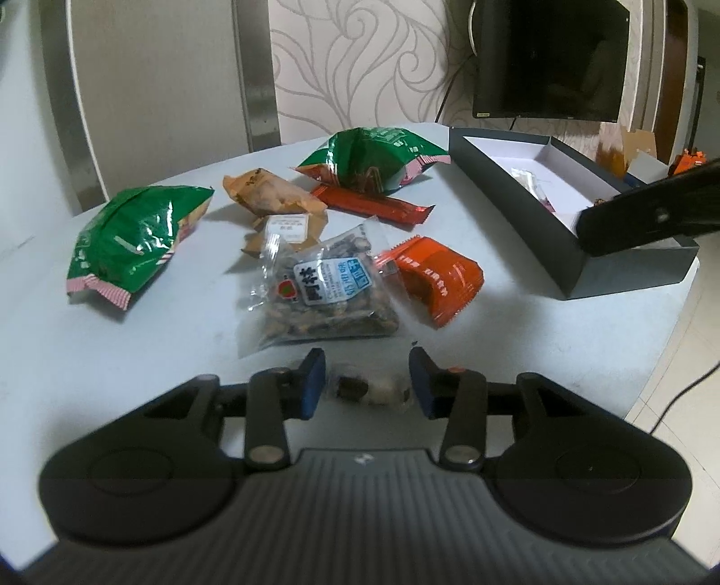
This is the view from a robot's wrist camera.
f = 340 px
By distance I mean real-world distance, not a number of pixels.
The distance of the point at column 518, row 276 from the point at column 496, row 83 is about 64.5 centimetres.
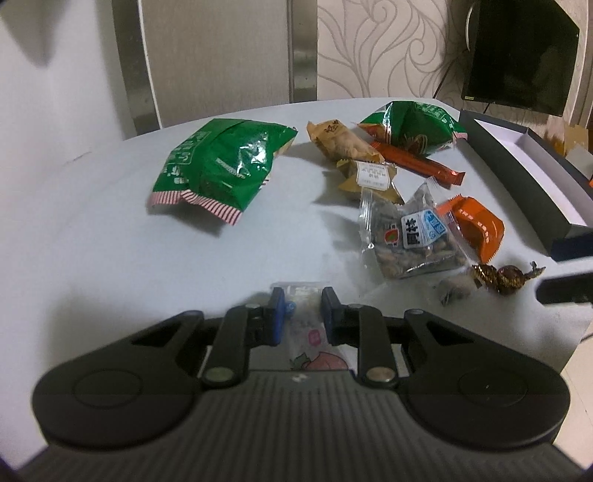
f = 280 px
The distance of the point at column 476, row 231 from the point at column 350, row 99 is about 39.3 centimetres.
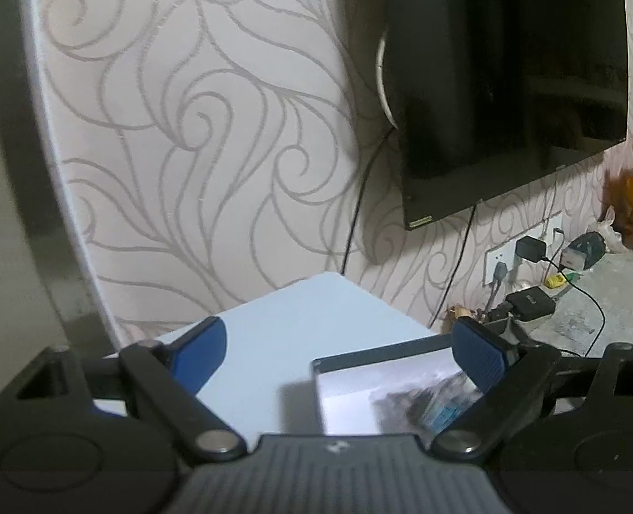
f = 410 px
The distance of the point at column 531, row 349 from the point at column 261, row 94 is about 50.6 centimetres.
